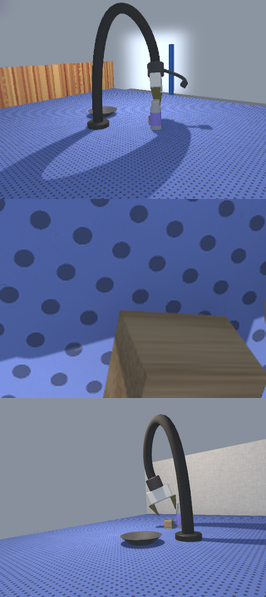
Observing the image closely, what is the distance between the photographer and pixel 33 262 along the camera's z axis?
159mm

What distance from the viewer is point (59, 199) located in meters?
0.15

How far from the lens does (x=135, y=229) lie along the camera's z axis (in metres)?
0.16

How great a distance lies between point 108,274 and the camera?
16.5 cm
